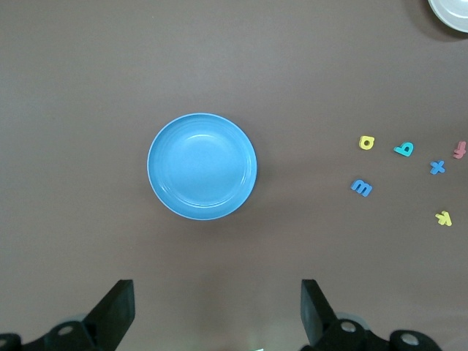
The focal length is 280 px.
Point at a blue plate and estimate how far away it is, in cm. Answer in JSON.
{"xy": [202, 160], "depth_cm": 52.8}
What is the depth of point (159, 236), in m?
0.566
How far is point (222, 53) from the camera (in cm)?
49.2
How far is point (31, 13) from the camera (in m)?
0.469
